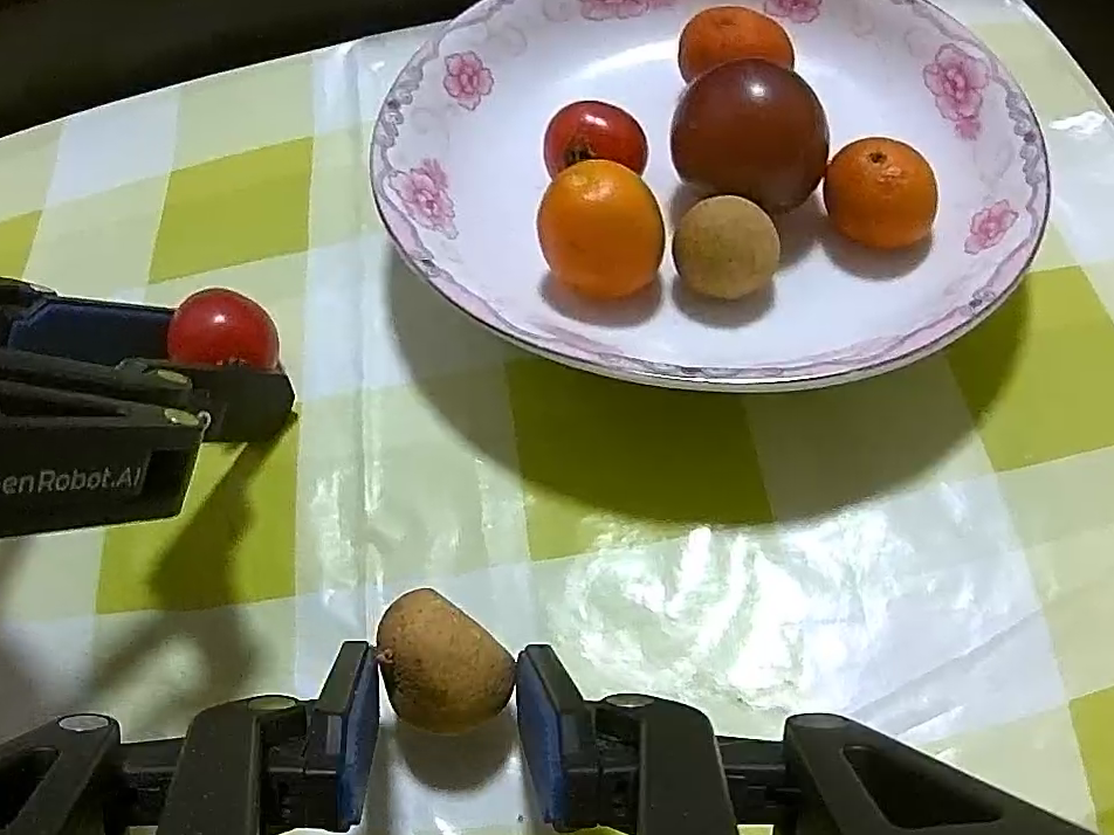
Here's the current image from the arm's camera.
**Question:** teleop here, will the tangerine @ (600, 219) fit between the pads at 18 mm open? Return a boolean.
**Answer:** False

